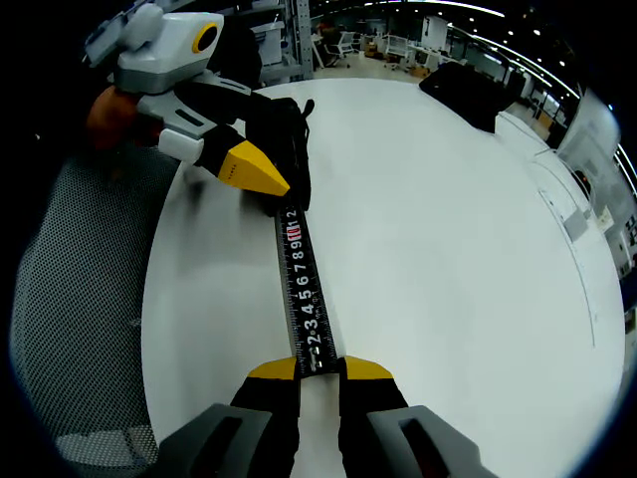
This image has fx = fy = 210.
the tape measure near 306,309 - width:
2.2 cm
depth at the tape measure near 306,309:
11.7 cm
